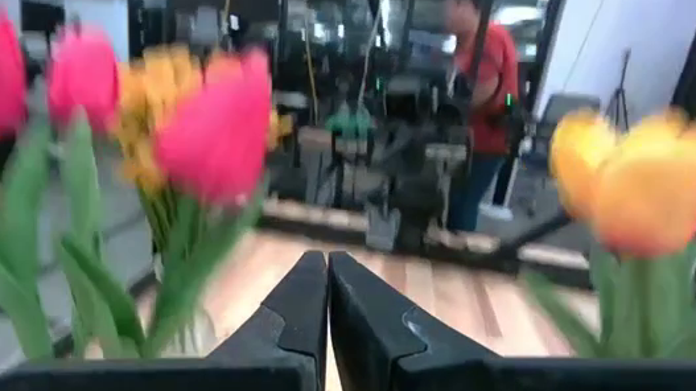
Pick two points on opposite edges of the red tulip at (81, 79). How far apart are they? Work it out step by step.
True size ≈ 3.2 cm
Edge pixels: (48, 79), (118, 79)
Apparent size = 118 - 48 = 70 px
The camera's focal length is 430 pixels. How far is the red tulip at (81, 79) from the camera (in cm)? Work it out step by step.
Depth = focal length · true size / apparent size = 430 · 3.2 / 70 = 19.7 cm
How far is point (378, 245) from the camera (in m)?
0.82
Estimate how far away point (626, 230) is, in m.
0.15
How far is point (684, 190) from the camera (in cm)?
13.6
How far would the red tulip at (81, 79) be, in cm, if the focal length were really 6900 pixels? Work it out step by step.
Depth = focal length · true size / apparent size = 6900 · 3.2 / 70 = 315.4 cm
